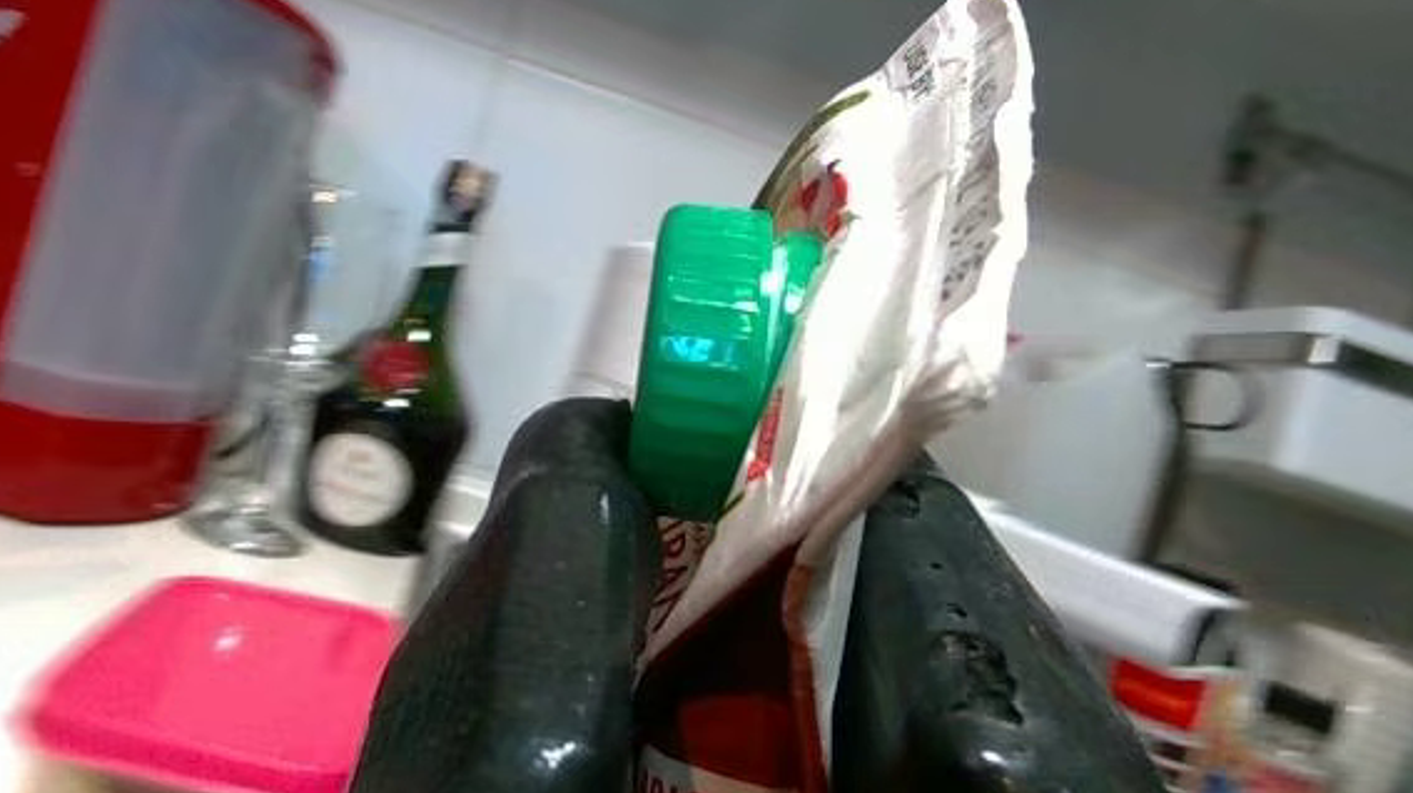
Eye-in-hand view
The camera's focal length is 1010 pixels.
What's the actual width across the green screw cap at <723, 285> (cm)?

1 cm.

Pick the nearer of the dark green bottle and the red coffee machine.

The red coffee machine.

